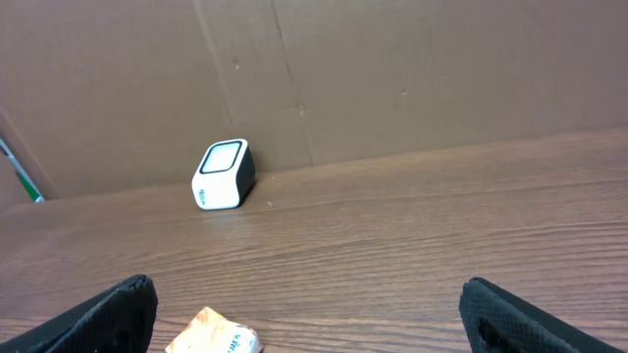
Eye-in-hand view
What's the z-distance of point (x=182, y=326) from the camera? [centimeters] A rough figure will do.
Close to 35 cm.
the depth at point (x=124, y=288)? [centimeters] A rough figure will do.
Somewhere near 8 cm.
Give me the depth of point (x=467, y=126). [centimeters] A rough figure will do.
Looks like 58 cm.
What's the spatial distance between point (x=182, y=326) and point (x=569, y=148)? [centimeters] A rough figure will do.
approx 60 cm
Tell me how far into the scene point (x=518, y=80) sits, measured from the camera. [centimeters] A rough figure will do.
Looks like 52 cm.
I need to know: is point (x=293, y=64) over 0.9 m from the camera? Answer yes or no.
No.
